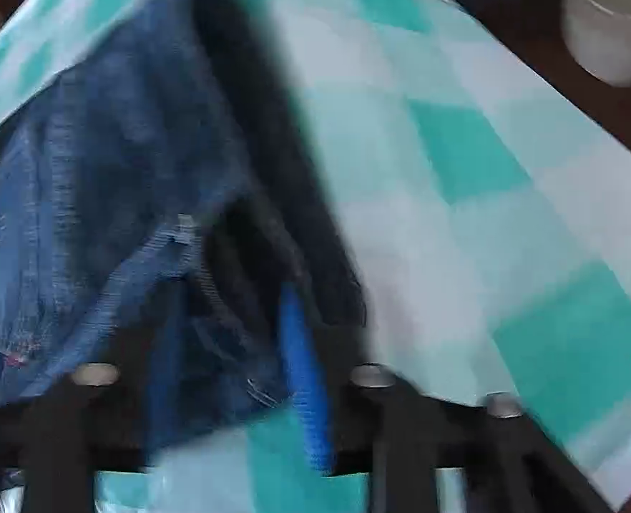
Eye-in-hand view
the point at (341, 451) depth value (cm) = 7
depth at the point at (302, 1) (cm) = 19
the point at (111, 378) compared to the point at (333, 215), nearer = point at (111, 378)
